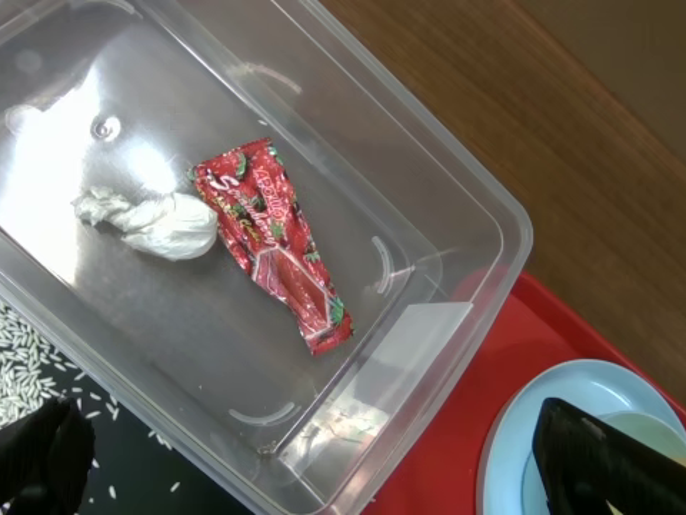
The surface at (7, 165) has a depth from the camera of 25.2cm.
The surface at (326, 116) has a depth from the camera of 28.2cm.
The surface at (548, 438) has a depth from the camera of 9.3cm.
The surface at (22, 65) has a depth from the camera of 26.5cm.
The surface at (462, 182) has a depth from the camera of 24.0cm.
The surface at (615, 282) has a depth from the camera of 39.2cm.
